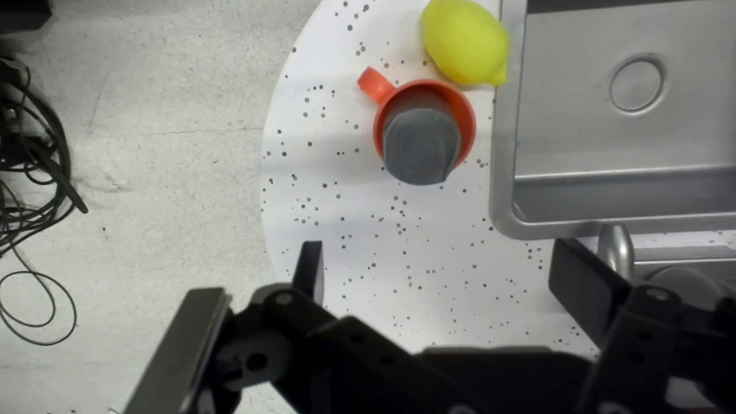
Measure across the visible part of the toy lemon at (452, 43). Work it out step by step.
True span ≈ 4.7 cm
Edges: (422, 43), (509, 43)
Apparent span = 509 - 422 = 87 px
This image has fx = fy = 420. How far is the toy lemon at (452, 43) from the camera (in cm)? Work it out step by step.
Depth = focal length × true span / apparent span = 420 × 4.7 / 87 = 22.7 cm
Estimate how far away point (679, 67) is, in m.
0.318
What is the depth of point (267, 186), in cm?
29.8
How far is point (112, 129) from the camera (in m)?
0.844
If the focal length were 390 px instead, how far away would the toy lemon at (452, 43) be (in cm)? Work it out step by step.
Depth = focal length × true span / apparent span = 390 × 4.7 / 87 = 21.1 cm
